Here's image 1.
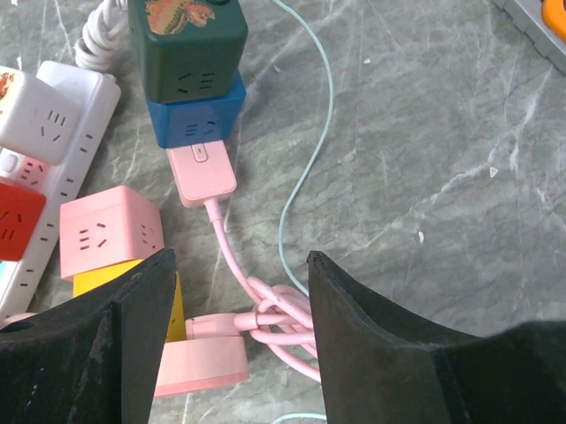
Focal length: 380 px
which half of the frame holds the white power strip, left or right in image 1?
left
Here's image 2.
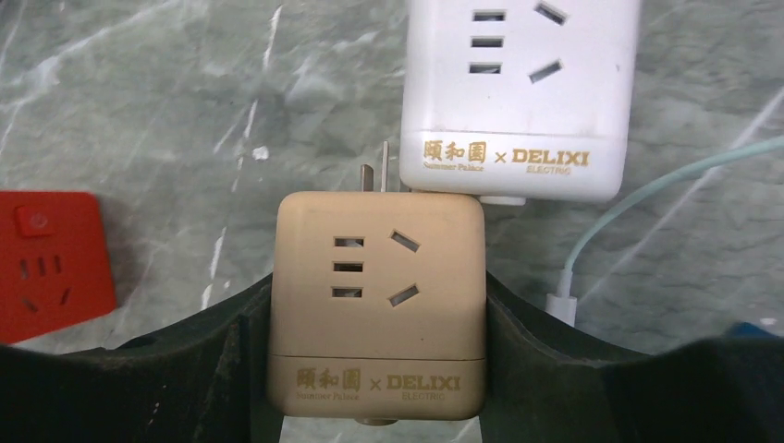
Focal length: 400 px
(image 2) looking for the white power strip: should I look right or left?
right
